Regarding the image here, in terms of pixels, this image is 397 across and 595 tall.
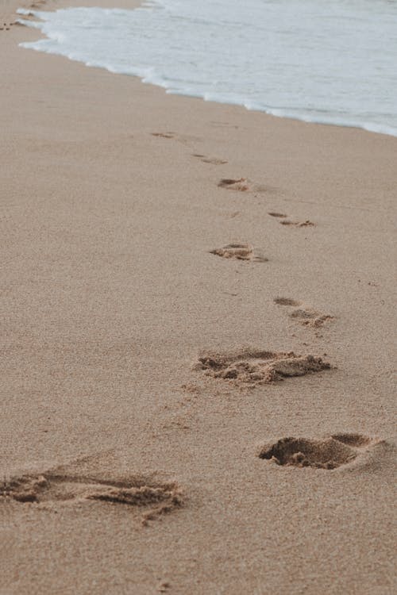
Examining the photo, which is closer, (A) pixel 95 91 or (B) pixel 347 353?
(B) pixel 347 353

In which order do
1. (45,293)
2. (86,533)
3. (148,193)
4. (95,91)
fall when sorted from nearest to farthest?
(86,533) < (45,293) < (148,193) < (95,91)

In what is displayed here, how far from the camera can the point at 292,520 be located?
1.54 m

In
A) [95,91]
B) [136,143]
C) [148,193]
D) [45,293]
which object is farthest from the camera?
[95,91]

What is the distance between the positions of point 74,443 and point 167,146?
263 cm

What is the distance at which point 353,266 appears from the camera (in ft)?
9.29

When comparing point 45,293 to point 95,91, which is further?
point 95,91

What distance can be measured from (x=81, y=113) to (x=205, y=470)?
3380 mm

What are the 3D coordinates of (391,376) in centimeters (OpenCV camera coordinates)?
(52, 21, 213)

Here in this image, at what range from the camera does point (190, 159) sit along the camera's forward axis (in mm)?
3914

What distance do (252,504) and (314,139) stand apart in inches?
129

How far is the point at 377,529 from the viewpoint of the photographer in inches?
60.6

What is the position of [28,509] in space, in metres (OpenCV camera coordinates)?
(-0.32, 0.40, 1.50)

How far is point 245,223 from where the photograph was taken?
3.15m

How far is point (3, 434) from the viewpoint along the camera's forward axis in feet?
5.61

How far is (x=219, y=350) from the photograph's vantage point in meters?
2.17

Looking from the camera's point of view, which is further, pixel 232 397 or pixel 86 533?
pixel 232 397

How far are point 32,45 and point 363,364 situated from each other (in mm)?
5783

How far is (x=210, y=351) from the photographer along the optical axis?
7.07 ft

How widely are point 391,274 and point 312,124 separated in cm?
228

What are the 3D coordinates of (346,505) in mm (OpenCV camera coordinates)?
(300, 422, 1604)

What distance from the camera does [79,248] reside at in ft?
9.02

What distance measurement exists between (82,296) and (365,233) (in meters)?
1.31
